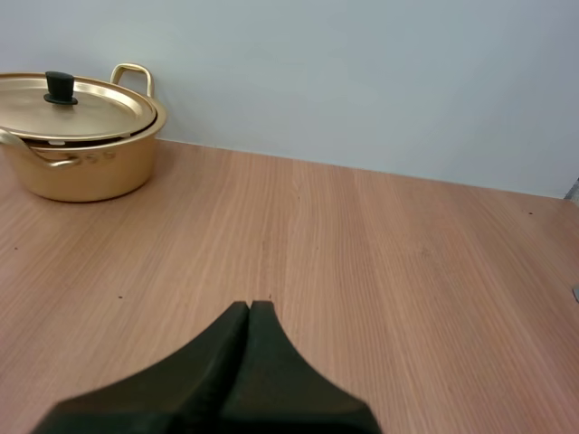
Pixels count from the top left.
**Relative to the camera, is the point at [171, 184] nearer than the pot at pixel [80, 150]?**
no

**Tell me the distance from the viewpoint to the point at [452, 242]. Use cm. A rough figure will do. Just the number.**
38

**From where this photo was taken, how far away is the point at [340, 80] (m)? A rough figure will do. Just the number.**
0.42

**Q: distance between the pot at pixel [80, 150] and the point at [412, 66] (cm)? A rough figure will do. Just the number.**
36

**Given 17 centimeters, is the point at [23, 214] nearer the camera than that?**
no

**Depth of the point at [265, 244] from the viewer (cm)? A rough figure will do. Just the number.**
33

